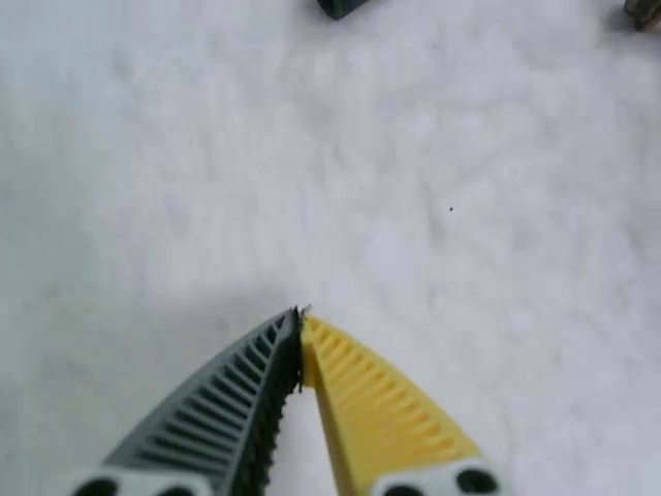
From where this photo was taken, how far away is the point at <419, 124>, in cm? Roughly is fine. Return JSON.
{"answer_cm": 15}
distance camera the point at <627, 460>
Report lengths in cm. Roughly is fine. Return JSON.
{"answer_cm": 13}
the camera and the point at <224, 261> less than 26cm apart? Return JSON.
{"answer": true}
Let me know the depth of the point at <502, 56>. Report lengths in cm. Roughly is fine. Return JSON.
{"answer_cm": 15}
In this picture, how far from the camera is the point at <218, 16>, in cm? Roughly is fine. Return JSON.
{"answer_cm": 16}
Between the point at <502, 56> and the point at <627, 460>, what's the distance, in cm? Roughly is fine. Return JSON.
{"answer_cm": 13}
